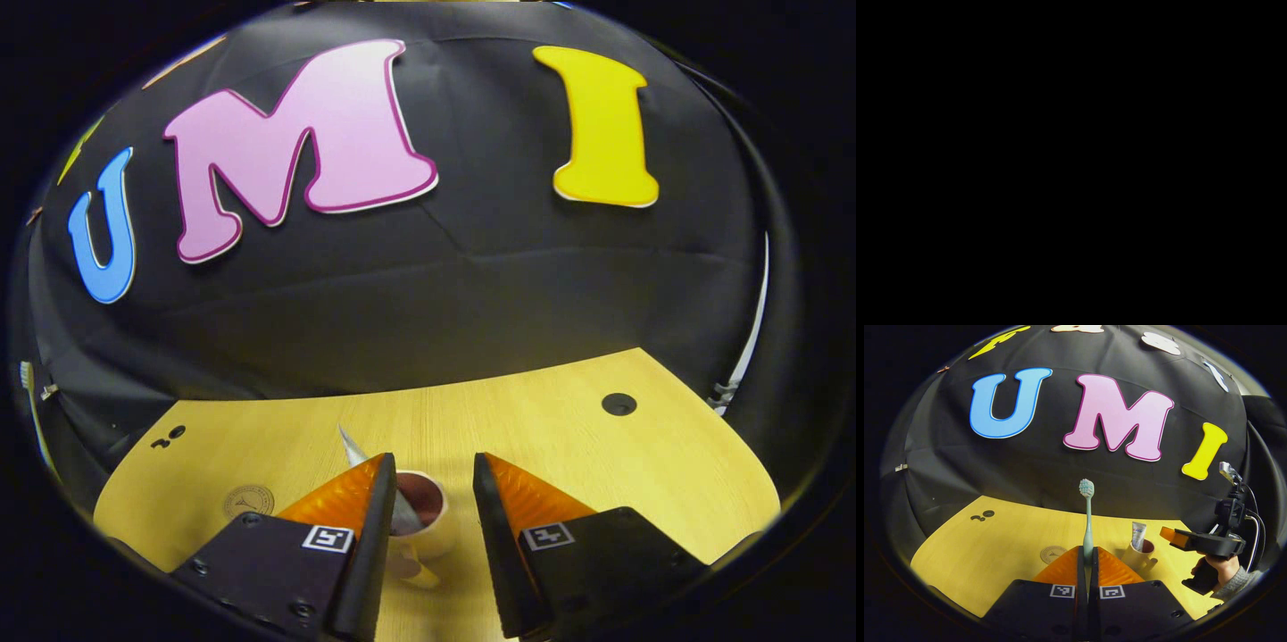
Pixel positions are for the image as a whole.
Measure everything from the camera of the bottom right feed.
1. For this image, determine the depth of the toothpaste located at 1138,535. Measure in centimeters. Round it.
approximately 33 centimeters
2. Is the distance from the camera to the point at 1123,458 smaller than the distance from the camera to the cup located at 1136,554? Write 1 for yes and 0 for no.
0
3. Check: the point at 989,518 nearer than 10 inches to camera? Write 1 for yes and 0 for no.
0
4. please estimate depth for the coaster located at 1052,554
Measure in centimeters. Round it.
approximately 40 centimeters
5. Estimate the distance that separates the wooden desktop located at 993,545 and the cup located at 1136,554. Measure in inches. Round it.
approximately 17 inches
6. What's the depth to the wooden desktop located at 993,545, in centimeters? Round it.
approximately 37 centimeters
